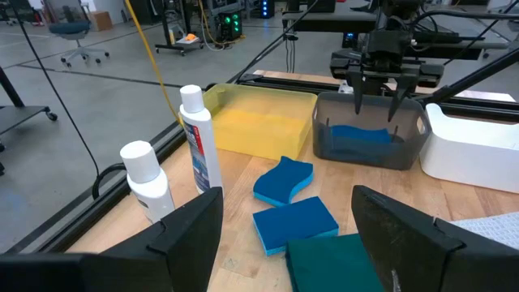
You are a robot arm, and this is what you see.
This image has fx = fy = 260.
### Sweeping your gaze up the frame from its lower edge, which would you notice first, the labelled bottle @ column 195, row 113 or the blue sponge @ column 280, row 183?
the blue sponge

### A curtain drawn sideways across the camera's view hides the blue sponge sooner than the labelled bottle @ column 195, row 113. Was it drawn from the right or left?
right

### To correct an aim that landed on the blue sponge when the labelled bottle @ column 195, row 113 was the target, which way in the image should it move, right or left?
left

